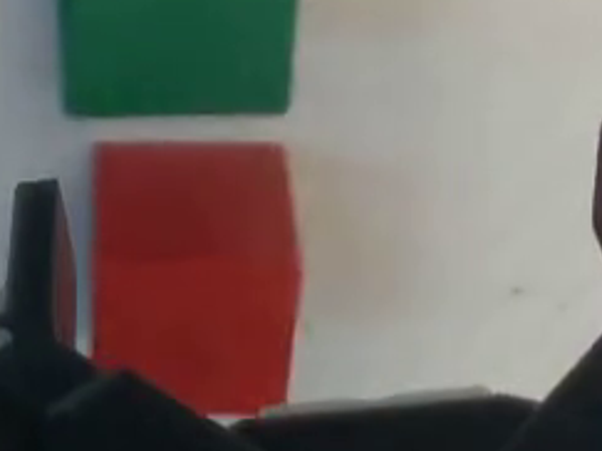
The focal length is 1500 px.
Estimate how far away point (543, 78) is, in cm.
36.9
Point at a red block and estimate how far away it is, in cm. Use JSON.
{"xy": [191, 268], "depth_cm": 34.5}
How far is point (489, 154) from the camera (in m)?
0.38
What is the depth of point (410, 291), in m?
0.41
